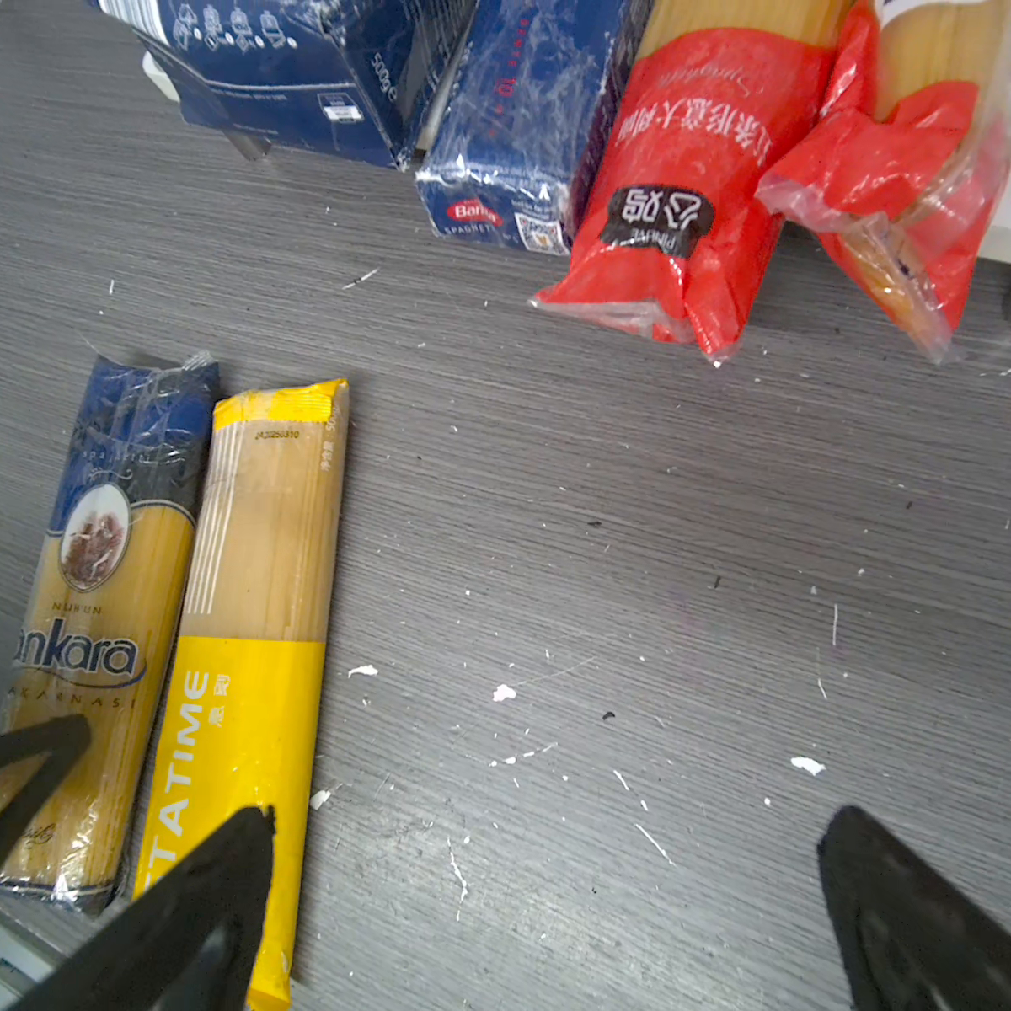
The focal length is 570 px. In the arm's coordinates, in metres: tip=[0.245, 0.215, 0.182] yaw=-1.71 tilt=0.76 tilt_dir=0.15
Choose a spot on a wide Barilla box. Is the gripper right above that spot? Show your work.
Wide Barilla box: at (512, 163)
Going straight down, the gripper lands at: (645, 727)
Error right in the picture ≈ -0.030 m
Error up in the picture ≈ 0.192 m
Picture right, in the arm's axes = (cos(yaw), sin(yaw)) = (cos(-1.71), sin(-1.71)) = (-0.139, -0.990)
Picture up, in the arm's axes = (-sin(yaw), cos(yaw)) = (0.990, -0.139)
Move = error right · picture right + error up · picture up = -0.030 · (-0.139, -0.990) + 0.192 · (0.990, -0.139) = (0.194, 0.003) m
Goal = tip + move = (0.245, 0.215) + (0.194, 0.003) = (0.439, 0.218) m
Length of the move = √(0.194² + 0.003²) = 0.194 m
Lined up (within 0.02 m)? 0.194 ≥ 0.02, so no
